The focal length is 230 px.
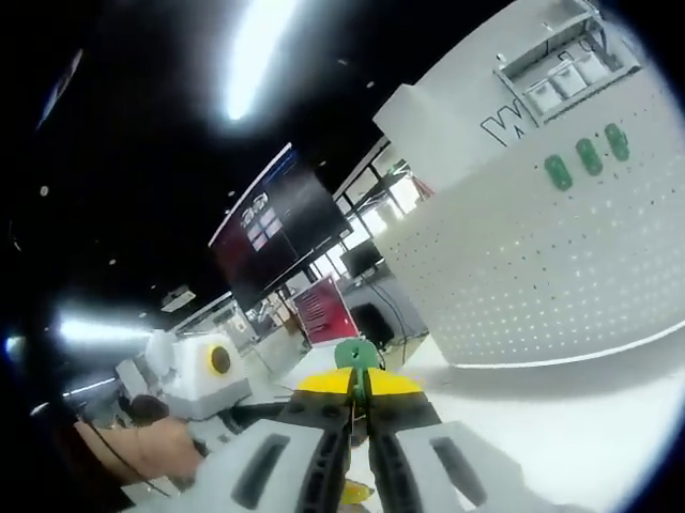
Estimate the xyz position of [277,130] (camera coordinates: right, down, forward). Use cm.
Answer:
(-90.4, -151.9, 216.6)

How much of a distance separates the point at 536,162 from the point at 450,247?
19.9cm

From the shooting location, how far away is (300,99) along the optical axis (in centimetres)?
187.7

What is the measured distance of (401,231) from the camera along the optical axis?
411 mm

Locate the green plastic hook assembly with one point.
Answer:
(358, 358)

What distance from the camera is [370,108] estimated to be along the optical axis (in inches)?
100.17

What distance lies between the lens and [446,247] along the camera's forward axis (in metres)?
0.36

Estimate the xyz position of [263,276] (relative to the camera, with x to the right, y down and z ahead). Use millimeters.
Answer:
(-338, 48, 779)

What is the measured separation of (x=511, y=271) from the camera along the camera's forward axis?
28.6 cm

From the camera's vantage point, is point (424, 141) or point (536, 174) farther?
point (424, 141)

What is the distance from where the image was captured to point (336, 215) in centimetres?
62.9

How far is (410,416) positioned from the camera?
6.3 cm

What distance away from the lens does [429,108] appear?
2.21 metres

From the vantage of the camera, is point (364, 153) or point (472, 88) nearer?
point (472, 88)

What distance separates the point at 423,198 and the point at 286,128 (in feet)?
6.20

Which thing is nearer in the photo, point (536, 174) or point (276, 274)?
point (536, 174)

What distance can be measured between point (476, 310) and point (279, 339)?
4.57m

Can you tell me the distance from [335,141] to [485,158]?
2106mm
